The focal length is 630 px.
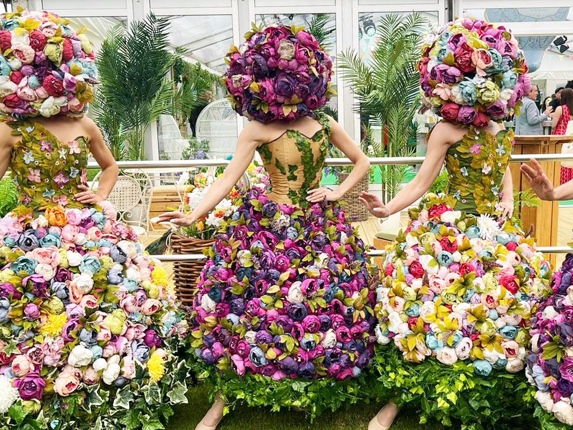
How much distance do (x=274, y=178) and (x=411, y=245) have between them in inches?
29.3

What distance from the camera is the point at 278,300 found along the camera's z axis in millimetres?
2945

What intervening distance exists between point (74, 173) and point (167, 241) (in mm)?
2048

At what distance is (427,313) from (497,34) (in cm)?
139

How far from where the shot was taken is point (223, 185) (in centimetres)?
297

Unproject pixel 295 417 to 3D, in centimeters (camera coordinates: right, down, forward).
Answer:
(5, 107, 333)

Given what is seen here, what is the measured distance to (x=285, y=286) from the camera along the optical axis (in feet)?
9.68

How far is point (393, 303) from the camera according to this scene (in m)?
2.94

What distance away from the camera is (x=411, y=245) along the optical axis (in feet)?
9.88

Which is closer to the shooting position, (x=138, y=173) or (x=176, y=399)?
(x=176, y=399)

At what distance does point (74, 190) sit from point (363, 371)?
1.65 m

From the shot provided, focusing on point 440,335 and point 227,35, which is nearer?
point 440,335

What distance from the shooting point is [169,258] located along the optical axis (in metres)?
3.85

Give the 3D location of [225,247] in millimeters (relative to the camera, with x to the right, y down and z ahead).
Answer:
(-294, 157, 3124)

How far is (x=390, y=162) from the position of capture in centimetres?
362

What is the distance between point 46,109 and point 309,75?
1.21m

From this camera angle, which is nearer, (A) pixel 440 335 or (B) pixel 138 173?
(A) pixel 440 335

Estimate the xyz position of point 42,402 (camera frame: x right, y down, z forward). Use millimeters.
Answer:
(-1035, 802, 2792)

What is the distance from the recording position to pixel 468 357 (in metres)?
2.75

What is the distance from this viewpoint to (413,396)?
2874mm

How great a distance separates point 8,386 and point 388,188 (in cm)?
559
